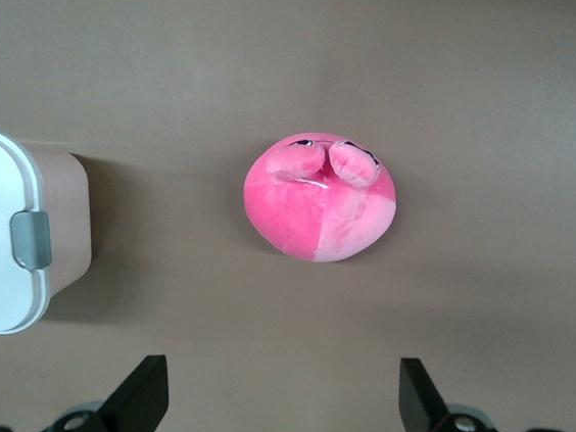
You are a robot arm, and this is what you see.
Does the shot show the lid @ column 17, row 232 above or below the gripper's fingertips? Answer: above
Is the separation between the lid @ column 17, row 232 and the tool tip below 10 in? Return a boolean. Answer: false
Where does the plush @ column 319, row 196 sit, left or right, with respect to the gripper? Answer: right
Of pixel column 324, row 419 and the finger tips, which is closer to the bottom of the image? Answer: pixel column 324, row 419
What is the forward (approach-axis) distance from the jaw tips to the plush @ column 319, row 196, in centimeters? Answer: around 27.4 cm
